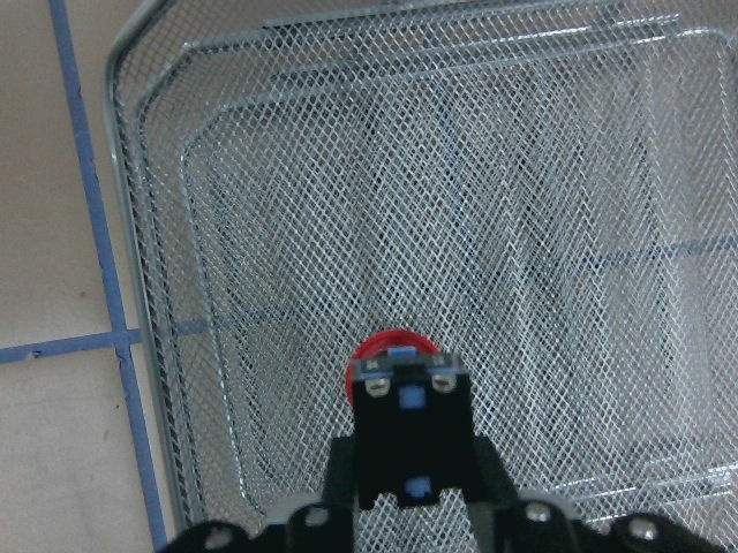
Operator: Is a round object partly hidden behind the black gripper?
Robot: Yes, it is
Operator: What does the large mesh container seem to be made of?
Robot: It seems to be made of metal wire mesh.
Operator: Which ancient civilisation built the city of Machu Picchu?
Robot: The Inca
Operator: What's the depth to the spot at (x=482, y=453)? Give it in m. Tell me briefly.
Robot: Maybe 0.139 m.
Operator: How far back is the spot near (x=554, y=232) relative to the spot near (x=405, y=403), as seen by the camera? Give it in m. Answer in a sentence.
Robot: Depth difference is 0.196 m.
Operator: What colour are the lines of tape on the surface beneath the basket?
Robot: Blue
Operator: what is distance between the spot at (x=409, y=327) and the spot near (x=405, y=403)
Give it in m. Tell me briefly.
Robot: ~0.204 m
Operator: Out of the spot at (x=603, y=121) and the spot at (x=421, y=349), which is closer in? Answer in a sentence.
Robot: The spot at (x=421, y=349) is closer to the camera.
